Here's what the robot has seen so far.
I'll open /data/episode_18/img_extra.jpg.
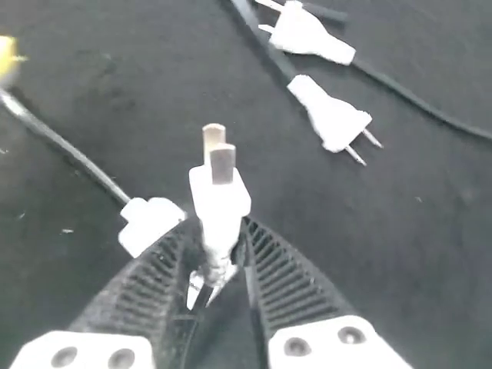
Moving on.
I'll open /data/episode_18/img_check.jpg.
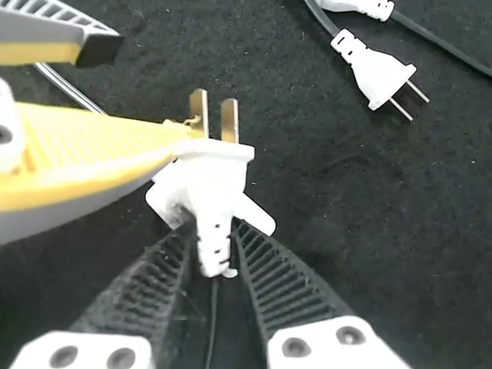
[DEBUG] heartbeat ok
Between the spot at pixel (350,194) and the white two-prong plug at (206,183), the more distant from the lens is the spot at pixel (350,194).
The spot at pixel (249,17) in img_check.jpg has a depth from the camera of 170 mm.
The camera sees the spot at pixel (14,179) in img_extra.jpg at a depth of 167 mm.
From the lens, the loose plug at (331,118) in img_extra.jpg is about 172 mm away.
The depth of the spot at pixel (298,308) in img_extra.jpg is 83 mm.
